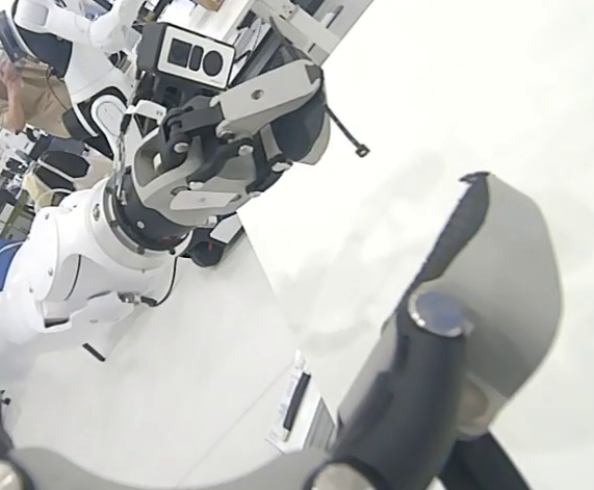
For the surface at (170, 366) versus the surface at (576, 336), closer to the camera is the surface at (576, 336).
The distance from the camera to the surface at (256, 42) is 3.01 m.
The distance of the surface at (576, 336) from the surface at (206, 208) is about 0.20 m.
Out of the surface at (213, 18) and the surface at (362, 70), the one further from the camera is the surface at (213, 18).
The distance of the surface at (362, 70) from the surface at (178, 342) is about 1.93 m.
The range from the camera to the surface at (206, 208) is 0.29 m.
